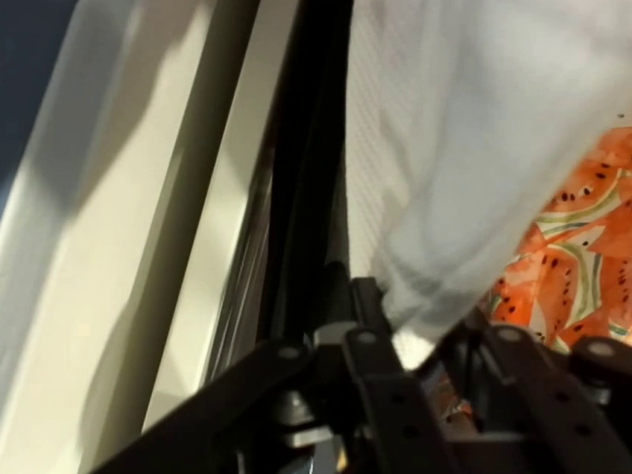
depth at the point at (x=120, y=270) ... 7 in
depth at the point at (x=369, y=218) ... 7 in
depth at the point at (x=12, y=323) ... 5 in
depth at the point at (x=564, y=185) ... 19 in
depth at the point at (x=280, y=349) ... 5 in
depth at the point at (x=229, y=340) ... 10 in
